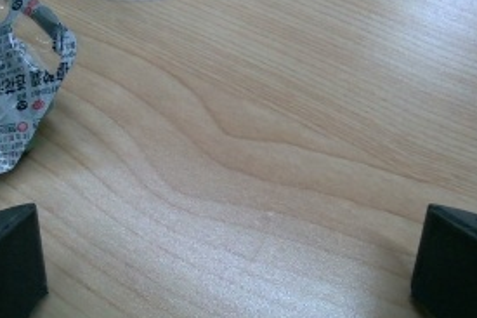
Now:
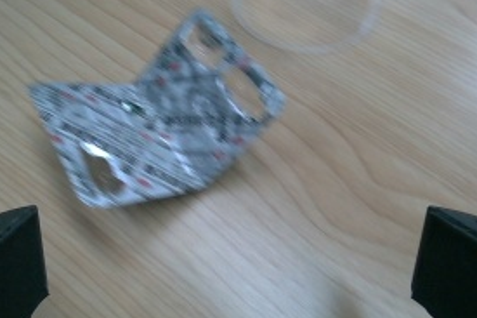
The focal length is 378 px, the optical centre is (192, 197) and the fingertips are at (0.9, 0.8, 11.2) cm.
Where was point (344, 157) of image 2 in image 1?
[188, 109]
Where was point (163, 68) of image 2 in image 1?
out of view
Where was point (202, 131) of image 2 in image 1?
[1, 101]
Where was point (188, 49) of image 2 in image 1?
out of view
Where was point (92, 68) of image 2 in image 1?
out of view
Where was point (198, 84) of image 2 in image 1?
out of view
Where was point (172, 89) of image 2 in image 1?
out of view
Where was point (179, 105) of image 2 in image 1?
out of view
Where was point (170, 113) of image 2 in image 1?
out of view
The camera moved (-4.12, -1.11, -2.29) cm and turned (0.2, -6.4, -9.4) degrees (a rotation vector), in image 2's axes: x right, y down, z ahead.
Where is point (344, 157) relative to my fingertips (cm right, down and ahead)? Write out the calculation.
Match in image 1: (188, 109)
Lens distortion: small
Corrected for the turn = (188, 109) rotated by (-0.2, 6.4, 9.4) degrees = (245, 114)
Disparity in x = 245 − 344 = -99 px
Pixels from centre = 245 − 192 = 53 px
Depth = (focal length × move right − pixels from centre × move ahead) ÷ disparity = (378 × (-4.12) − 53 × (-2.29)) ÷ (-99) = (-1557.36 − (-121.37)) ÷ (-99) = -1435.99 ÷ (-99) = 14.5 cm
Right of the camera = (x − centre x) × depth ÷ focal length = (344 − 192) × 14.5 ÷ 378 = 5.8 cm
Down from the camera = (y − centre y) × depth ÷ focal length = (157 − 197) × 14.5 ÷ 378 = -1.5 cm
From the fingertips = (right, down, depth) − fingertips = (5.8, -1.5, 14.5) − (0.9, 0.8, 11.2) = (4.9, -2.3, 3.3) cm
Would closing now pinch that exact spot? no
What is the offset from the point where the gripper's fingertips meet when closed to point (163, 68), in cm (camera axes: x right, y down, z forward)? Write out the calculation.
Match in image 1: out of view, so can't triangulate
Depth ≈ 14.8 cm
Right of the camera = (x − centre x) × depth ÷ focal length = (163 − 192) × 14.8 ÷ 378 = -1.1 cm
Down from the camera = (y − centre y) × depth ÷ focal length = (68 − 197) × 14.8 ÷ 378 = -5.1 cm
From the fingertips = (right, down, depth) − fingertips = (-1.1, -5.1, 14.8) − (0.9, 0.8, 11.2) = (-2.0, -5.9, 3.6) cm
Would closing now pinch that exact spot? no
